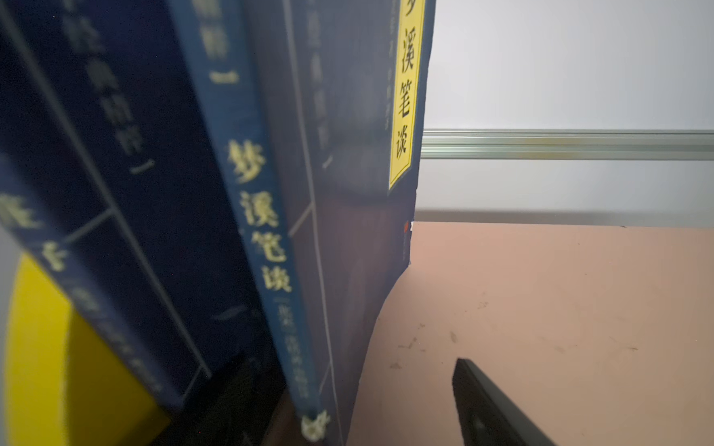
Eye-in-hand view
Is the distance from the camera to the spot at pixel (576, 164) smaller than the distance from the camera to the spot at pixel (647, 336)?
Nope
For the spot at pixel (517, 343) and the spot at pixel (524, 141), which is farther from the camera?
The spot at pixel (524, 141)
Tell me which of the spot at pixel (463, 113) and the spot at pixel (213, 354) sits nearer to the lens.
The spot at pixel (213, 354)
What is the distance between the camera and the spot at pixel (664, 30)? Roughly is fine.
33 cm
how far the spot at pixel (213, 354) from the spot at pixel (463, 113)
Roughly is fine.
40 cm
